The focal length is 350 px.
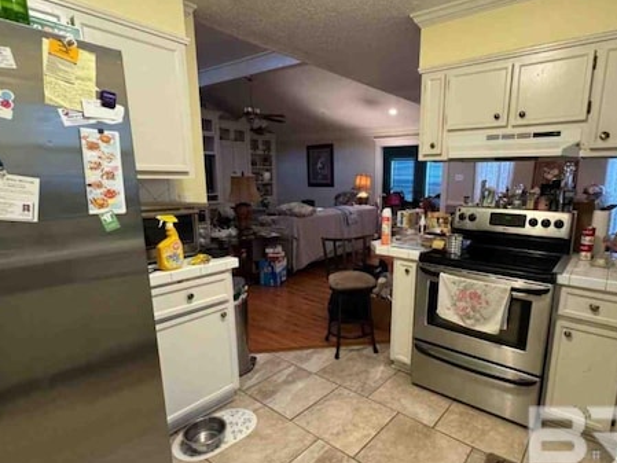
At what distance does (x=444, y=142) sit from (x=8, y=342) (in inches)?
93.3

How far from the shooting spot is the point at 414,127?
6.72 metres

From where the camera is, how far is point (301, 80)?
617 cm

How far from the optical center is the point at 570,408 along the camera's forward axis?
5.51 ft

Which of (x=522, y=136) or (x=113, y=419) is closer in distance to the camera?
(x=113, y=419)

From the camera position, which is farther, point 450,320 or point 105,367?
point 450,320

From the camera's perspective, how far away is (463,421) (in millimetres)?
1908

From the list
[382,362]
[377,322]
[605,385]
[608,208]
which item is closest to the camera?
[605,385]

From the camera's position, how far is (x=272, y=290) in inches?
180

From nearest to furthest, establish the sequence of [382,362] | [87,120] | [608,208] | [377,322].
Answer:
[87,120] < [608,208] < [382,362] < [377,322]

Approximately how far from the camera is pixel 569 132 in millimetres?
1850

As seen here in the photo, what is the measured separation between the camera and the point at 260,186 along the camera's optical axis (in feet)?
29.0

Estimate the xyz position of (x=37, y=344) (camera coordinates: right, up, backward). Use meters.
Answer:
(-0.82, -0.35, -1.19)

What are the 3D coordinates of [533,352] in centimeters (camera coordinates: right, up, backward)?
(122, -65, -173)

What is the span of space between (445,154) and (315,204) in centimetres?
622

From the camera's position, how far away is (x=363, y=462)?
5.53 ft

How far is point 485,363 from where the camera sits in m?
1.90

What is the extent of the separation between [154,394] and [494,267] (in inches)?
68.2

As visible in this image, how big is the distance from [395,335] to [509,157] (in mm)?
1417

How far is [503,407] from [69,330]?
211 centimetres

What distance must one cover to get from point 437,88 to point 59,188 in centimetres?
217

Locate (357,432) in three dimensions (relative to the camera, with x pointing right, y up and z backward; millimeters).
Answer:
(291, -1127, -1899)

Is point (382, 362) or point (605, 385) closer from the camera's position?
point (605, 385)
